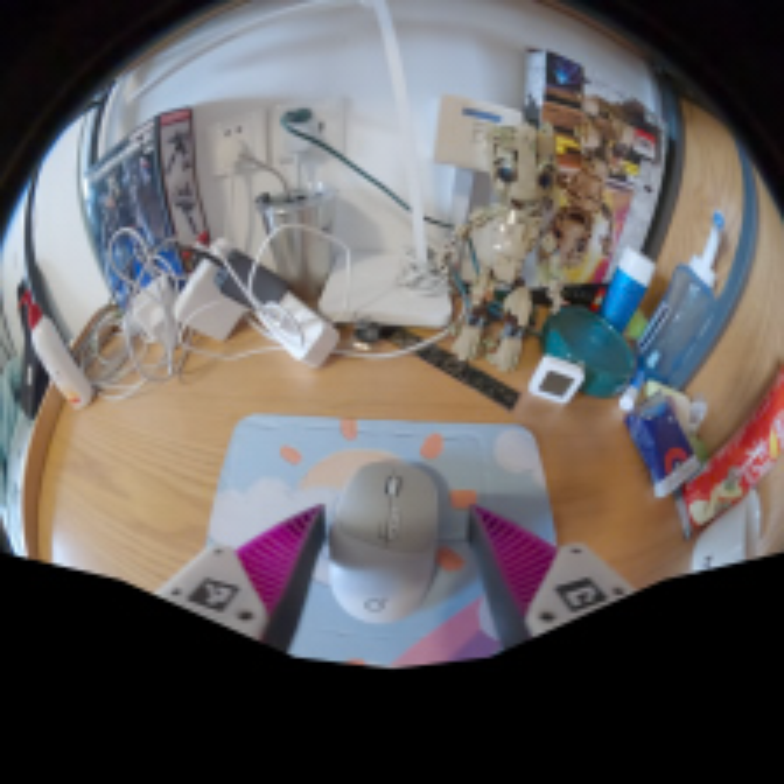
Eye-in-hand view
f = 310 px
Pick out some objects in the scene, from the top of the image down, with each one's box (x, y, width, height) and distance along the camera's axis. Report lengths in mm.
robot model figure: [441, 122, 115, 249], 187 mm
white glue bottle: [598, 248, 56, 84], 264 mm
white power strip: [280, 294, 60, 74], 267 mm
teal plastic cup: [542, 304, 95, 95], 298 mm
black ruler: [385, 329, 137, 81], 311 mm
small white square clock: [528, 354, 56, 48], 264 mm
blue mouse pad: [210, 416, 346, 252], 230 mm
gray computer mouse: [329, 462, 109, 161], 154 mm

